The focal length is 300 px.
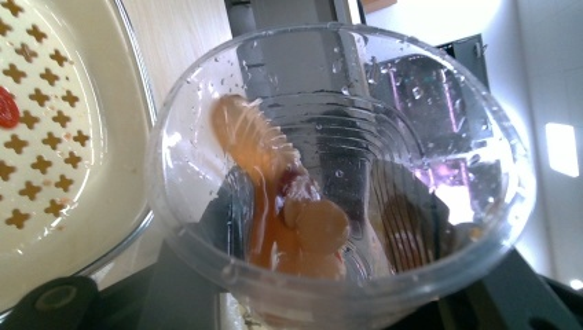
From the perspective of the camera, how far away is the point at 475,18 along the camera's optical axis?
272.6 cm

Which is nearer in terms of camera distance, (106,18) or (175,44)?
(106,18)

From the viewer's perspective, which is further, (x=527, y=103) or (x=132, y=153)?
(x=527, y=103)

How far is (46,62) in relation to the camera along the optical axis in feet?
0.43

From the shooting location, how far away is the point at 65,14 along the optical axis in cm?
13.8

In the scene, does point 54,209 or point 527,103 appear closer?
point 54,209

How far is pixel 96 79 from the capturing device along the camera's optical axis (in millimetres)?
146

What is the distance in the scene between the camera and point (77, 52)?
0.468ft

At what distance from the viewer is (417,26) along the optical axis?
9.073ft

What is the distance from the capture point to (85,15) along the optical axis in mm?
139

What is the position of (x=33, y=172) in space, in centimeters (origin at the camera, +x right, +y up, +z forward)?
(-10.5, -0.3, 12.1)

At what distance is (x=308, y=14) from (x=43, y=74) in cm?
180.1

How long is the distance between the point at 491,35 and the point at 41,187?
3523mm

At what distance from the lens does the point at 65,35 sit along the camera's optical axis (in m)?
0.14

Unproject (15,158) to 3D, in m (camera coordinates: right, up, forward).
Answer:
(-0.108, 0.002, 0.116)

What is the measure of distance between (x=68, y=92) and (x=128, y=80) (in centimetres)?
2.6

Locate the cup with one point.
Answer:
(344, 179)
